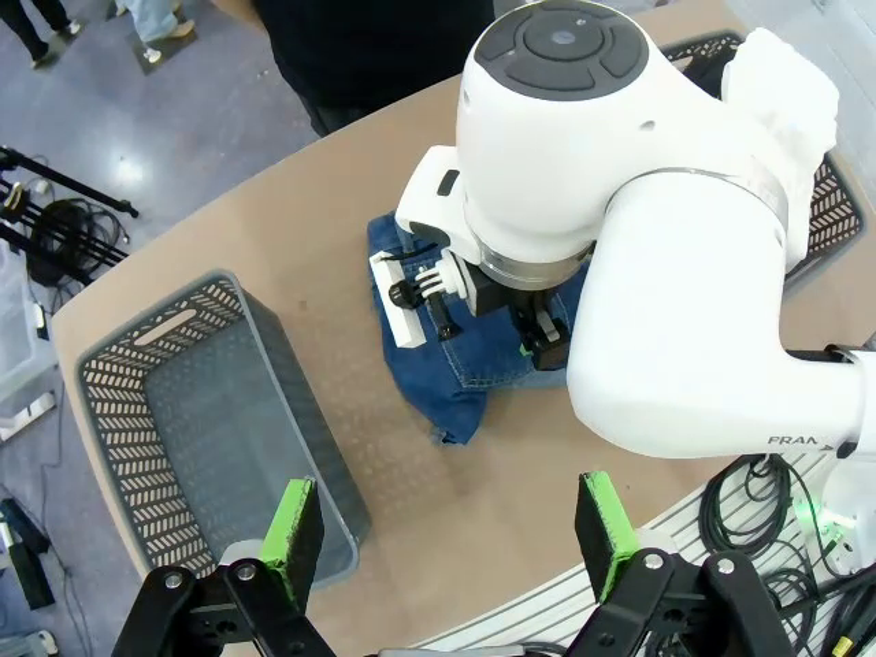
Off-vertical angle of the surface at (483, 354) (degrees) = 82
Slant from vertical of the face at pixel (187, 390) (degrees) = 89
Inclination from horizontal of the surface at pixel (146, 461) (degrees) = 89
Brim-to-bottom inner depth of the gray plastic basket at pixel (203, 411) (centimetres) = 12.3
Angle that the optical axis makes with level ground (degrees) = 81
